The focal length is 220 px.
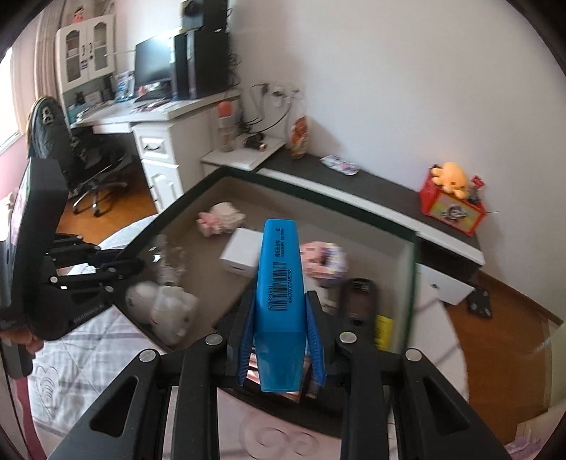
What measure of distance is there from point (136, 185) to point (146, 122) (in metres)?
0.998

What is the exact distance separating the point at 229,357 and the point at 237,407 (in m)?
0.133

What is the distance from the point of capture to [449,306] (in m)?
0.980

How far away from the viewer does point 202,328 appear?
18.9 centimetres

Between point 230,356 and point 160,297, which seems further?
point 160,297

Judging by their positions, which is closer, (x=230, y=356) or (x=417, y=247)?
(x=230, y=356)

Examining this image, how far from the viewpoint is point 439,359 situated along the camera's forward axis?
17.0 centimetres

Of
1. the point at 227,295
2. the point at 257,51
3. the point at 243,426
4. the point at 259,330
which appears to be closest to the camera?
the point at 259,330

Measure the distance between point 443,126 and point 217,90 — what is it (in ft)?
3.745

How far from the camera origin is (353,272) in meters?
0.253

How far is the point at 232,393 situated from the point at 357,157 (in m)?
1.172

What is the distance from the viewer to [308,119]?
1.063 meters

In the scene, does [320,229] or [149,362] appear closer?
[149,362]

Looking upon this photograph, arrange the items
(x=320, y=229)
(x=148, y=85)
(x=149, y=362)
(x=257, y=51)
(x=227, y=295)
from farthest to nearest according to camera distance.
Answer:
1. (x=148, y=85)
2. (x=257, y=51)
3. (x=320, y=229)
4. (x=227, y=295)
5. (x=149, y=362)

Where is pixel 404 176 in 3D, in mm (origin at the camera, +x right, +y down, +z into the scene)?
(646, -292, 1028)

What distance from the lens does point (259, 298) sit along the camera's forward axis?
0.349 ft

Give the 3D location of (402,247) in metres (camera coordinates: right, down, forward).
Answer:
(0.153, 0.020, 0.253)

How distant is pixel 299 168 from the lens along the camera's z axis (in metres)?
1.045

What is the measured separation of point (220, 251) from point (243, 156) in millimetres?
877

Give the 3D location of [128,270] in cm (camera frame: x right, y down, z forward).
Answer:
(-15.3, 3.8, 17.9)

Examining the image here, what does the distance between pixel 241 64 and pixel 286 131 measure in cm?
48.6

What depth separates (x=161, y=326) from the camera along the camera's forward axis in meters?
0.150

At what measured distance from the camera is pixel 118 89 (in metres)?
1.264
